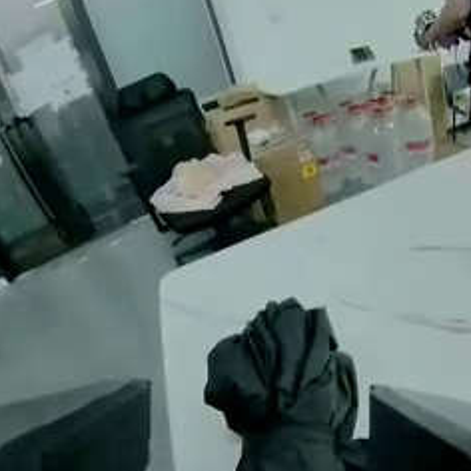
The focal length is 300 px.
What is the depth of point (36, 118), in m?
1.887
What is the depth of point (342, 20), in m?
1.985
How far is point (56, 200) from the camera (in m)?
2.197
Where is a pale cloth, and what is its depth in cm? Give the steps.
Pixel: (196, 184)
Edges: (151, 197), (256, 169)
Size in pixels = √((256 - 151)² + (197 - 169)²) = 109 px
Real size ≈ 51.2 cm
Distance = focal length · real size / size in pixels = 300 · 51.2 / 109 = 140.9 cm
